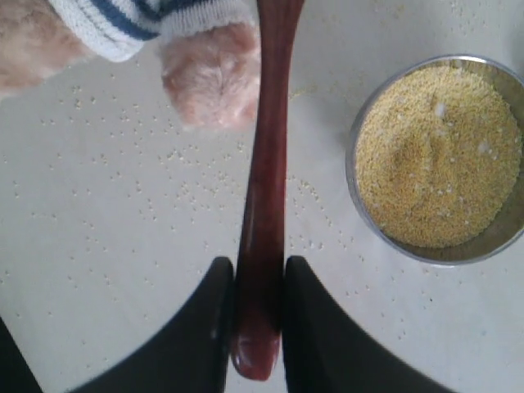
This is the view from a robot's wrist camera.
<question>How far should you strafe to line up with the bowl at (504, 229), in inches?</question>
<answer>Right 6.8 inches</answer>
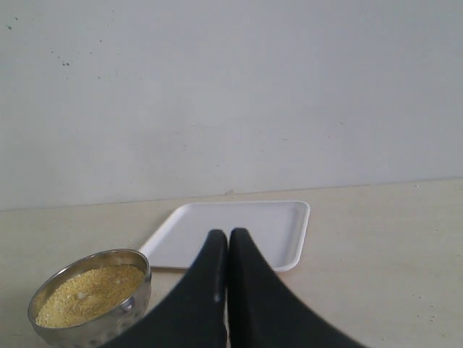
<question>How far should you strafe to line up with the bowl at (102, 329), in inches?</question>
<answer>Left 5.1 inches</answer>
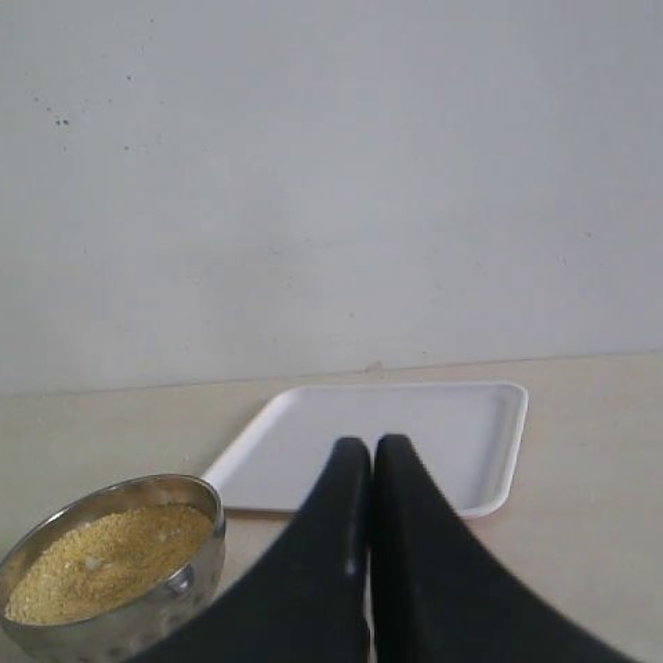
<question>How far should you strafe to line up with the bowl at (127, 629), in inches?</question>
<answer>Left 5.2 inches</answer>
